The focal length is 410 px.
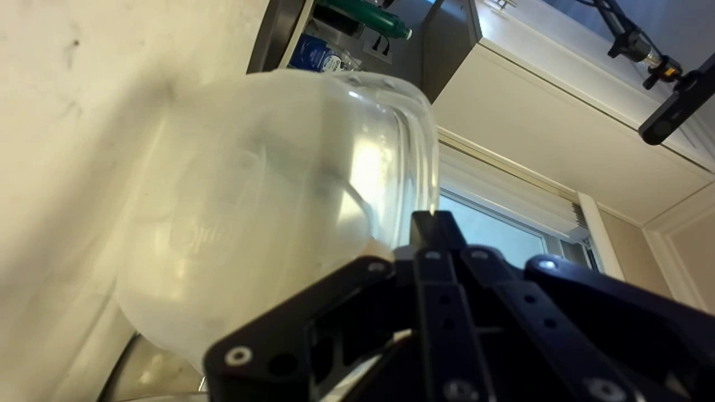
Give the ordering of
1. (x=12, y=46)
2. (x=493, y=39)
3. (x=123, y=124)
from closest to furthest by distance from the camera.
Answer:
(x=12, y=46)
(x=123, y=124)
(x=493, y=39)

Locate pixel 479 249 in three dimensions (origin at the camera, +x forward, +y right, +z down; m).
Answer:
(0.131, 0.038, 0.015)

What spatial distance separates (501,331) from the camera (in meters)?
0.096

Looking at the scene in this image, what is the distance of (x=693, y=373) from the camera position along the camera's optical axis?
8.8 cm

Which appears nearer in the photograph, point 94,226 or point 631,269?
point 94,226

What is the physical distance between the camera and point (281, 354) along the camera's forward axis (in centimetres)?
8.8

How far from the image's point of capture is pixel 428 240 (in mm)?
140

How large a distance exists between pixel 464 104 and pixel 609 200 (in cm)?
66.2

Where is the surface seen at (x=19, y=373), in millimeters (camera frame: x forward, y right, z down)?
(170, -141, 71)

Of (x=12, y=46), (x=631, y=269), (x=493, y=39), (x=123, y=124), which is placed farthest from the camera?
(x=631, y=269)

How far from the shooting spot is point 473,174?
51.56 inches

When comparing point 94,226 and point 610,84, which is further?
point 610,84

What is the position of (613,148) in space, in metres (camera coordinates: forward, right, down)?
(1.308, 0.808, -0.172)

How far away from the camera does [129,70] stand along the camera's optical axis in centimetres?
15.1

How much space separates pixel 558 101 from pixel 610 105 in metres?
0.153

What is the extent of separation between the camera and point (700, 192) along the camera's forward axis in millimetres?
1379

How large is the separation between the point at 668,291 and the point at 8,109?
1.699 metres

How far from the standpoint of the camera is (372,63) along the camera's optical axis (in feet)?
4.621

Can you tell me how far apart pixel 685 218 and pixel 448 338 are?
69.50 inches

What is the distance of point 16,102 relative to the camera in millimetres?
99

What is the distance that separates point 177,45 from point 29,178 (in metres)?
0.097

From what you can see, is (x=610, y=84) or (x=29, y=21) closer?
(x=29, y=21)

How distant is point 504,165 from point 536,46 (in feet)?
1.258
